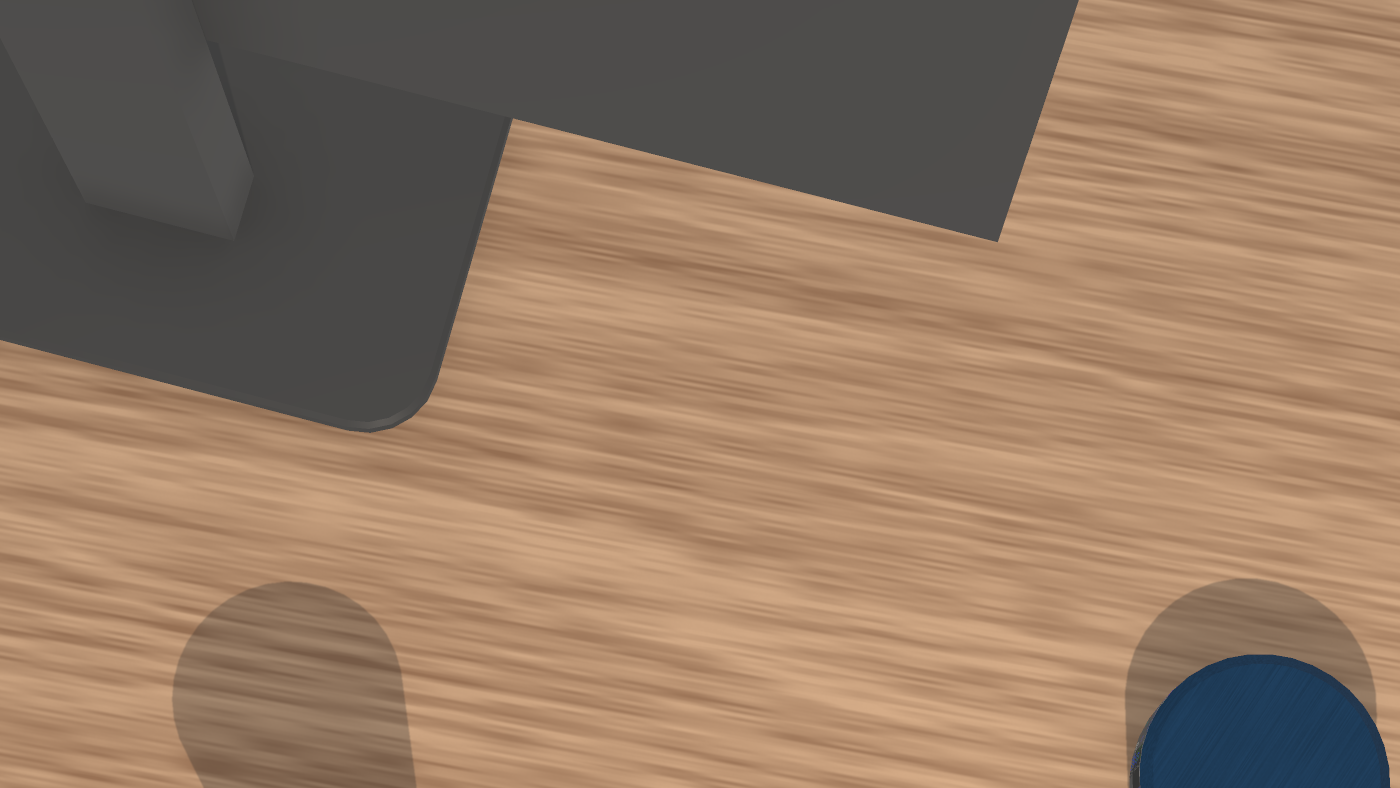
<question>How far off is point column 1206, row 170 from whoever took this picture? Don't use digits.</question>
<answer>one hundred thirty-one centimetres</answer>
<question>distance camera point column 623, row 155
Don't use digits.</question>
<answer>one hundred thirty-one centimetres</answer>
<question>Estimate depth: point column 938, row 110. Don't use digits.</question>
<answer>one hundred four centimetres</answer>
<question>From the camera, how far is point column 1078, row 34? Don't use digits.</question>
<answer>one hundred thirty-two centimetres</answer>
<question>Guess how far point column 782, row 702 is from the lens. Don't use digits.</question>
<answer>one hundred twenty-six centimetres</answer>
